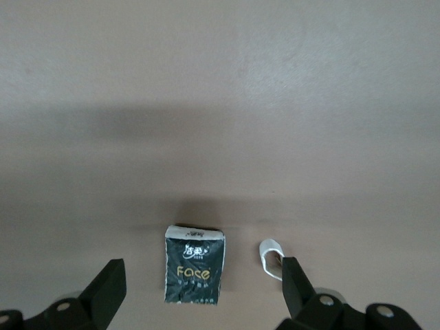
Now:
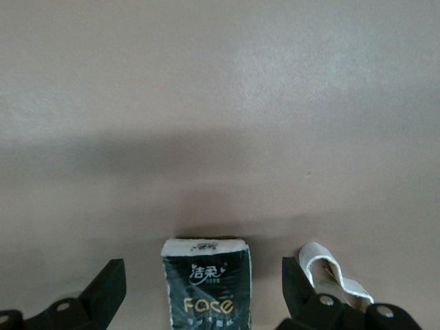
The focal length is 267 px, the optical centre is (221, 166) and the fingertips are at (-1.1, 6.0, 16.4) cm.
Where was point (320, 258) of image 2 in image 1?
[272, 250]
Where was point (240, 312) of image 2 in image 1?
[214, 279]
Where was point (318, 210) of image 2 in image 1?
[277, 210]
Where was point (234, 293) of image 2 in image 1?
[211, 266]
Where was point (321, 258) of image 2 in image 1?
[273, 250]
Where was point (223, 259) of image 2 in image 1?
[206, 244]
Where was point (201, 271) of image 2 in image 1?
[191, 250]
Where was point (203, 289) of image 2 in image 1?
[191, 262]
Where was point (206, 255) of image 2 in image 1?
[196, 240]
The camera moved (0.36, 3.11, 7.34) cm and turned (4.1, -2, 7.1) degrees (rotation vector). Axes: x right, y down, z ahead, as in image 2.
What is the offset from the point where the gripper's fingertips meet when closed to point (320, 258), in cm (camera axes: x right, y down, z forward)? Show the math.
In image 1: (272, 250)
Lens distortion: small
Corrected for the turn = (272, 250) rotated by (-4.1, 2, -7.1) degrees = (295, 264)
Shift in x = 295 - 320 = -25 px
Pixels from centre = 295 - 221 = 74 px
Depth = (focal length * move right - pixels from centre * move ahead) / shift = (267 * 0.36 - 74 * 7.34) / (-25) = (96.12 - 543.16) / (-25) = -447.04 / (-25) = 17.9 cm
Right of the camera = (x - centre x) * depth / focal length = (320 - 221) * 17.9 / 267 = 6.6 cm
Down from the camera = (y - centre y) * depth / focal length = (258 - 166) * 17.9 / 267 = 6.2 cm
From the fingertips = (right, down, depth) - fingertips = (6.6, 6.2, 17.9) - (-1.1, 6.0, 16.4) = (7.7, 0.2, 1.5) cm
Between the fingers? no
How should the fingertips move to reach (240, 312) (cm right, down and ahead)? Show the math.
In image 1: (214, 279)
Lens distortion: small
Corrected for the turn = (214, 279) rotated by (-4.1, 2, -7.1) degrees = (239, 302)
Shift in y = 302 - 312 = -10 px
Pixels from centre = 302 - 166 = 136 px
Depth = (focal length * move down - pixels from centre * move ahead) / shift = (267 * 3.11 - 136 * 7.34) / (-10) = (830.37 - 998.24) / (-10) = -167.87 / (-10) = 16.8 cm
Right of the camera = (x - centre x) * depth / focal length = (240 - 221) * 16.8 / 267 = 1.2 cm
Down from the camera = (y - centre y) * depth / focal length = (312 - 166) * 16.8 / 267 = 9.2 cm
From the fingertips = (right, down, depth) - fingertips = (1.2, 9.2, 16.8) - (-1.1, 6.0, 16.4) = (2.3, 3.2, 0.4) cm
Between the fingers? no
